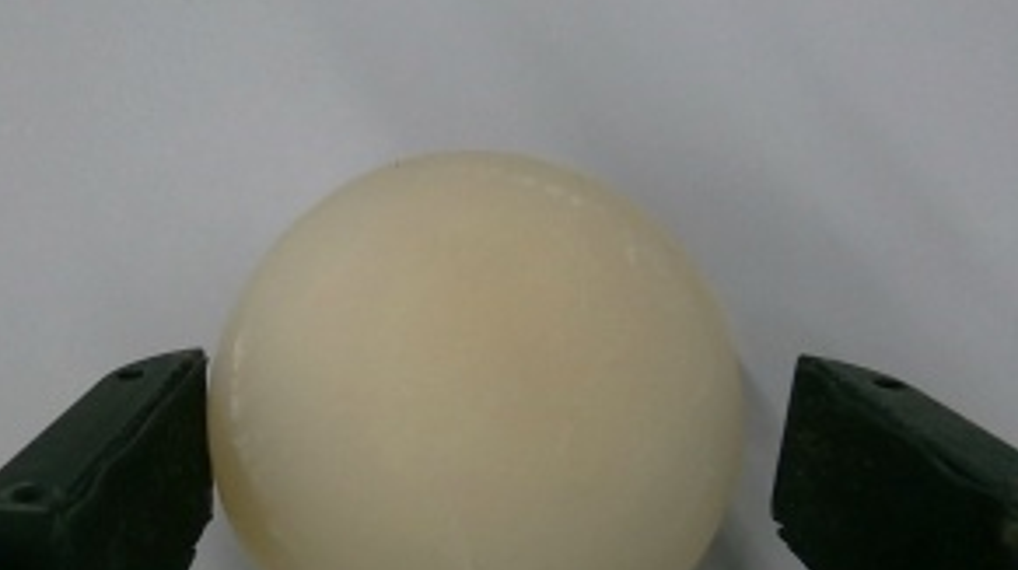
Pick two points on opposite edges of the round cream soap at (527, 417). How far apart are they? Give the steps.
Physical span ≈ 6.2 cm
Endpoints: (211, 417), (739, 417)
Apparent span = 739 − 211 = 528 px
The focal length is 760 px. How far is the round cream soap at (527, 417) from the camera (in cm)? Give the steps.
Depth = focal length × physical span ÷ apparent span = 760 × 6.2 ÷ 528 = 8.9 cm
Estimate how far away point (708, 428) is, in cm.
9.1
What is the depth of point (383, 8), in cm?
14.2
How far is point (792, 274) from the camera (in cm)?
12.5
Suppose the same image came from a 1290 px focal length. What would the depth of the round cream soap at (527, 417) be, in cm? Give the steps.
Depth = focal length × physical span ÷ apparent span = 1290 × 6.2 ÷ 528 = 15.1 cm
